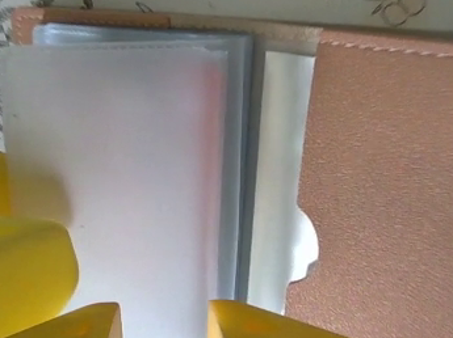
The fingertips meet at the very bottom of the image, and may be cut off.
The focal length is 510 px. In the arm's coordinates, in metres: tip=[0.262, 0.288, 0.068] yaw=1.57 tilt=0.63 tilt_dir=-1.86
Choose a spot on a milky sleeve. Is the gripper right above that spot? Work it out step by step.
Milky sleeve: pixel (116, 172)
Where the gripper would land: (265, 232)
Gap right in the image ≈ -0.032 m
Gap up in the image ≈ 0.016 m
Image right, in the arm's axes = (cos(yaw), sin(yaw)) = (cos(1.57), sin(1.57)) = (0.001, 1.000)
Image up, in the arm's axes = (-sin(yaw), cos(yaw)) = (-1.000, 0.001)
Move = gap right × image right + gap up × image up = -0.032 × (0.001, 1.000) + 0.016 × (-1.000, 0.001) = (-0.016, -0.032) m
Target = tip + move = (0.262, 0.288) + (-0.016, -0.032) = (0.246, 0.256) m
Length of the move = √((-0.016)² + (-0.032)²) = 0.036 m
Lined up (within 0.02 m)? 0.036 ≥ 0.02, so no
